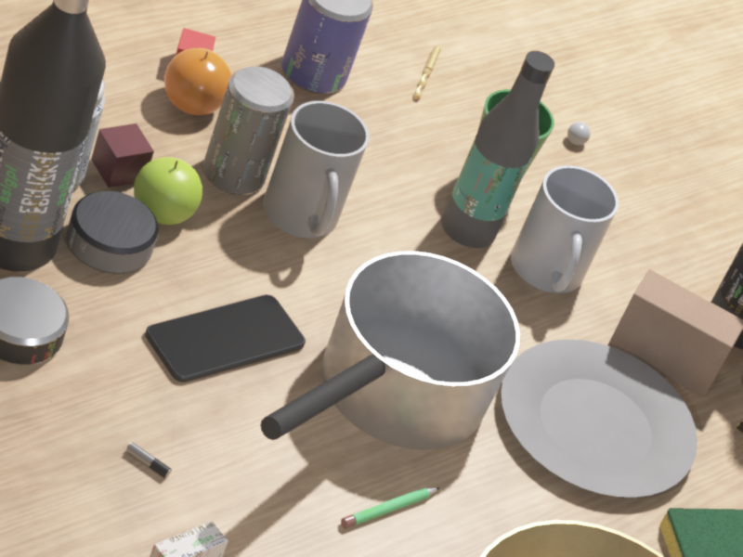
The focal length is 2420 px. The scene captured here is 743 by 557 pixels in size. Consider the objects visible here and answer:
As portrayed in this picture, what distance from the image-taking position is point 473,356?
7.726ft

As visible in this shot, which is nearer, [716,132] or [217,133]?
[217,133]

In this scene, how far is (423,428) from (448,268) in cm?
17.1

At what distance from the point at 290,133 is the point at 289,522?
1.365 ft

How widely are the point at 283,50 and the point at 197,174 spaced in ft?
0.992

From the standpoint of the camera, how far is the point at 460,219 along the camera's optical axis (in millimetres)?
2467

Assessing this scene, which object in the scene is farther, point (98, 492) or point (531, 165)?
point (531, 165)

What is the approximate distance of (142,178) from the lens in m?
2.350

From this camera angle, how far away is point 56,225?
226.1 centimetres

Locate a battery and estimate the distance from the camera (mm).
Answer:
(149,459), 2150 mm

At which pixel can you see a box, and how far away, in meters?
(676,332), 2.391 meters

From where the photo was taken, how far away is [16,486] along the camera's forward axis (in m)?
2.099

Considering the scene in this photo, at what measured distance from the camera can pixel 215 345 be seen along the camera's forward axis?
7.458 feet

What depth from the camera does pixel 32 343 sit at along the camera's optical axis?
7.145 feet

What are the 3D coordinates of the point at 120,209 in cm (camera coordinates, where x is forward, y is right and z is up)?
(232.8, -24.2, 6.7)

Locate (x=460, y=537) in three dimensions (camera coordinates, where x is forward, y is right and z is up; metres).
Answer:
(2.202, 0.081, -0.236)

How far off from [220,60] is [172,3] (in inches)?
6.83

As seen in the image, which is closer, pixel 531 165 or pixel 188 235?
pixel 188 235

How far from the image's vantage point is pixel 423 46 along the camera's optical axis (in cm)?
269.9
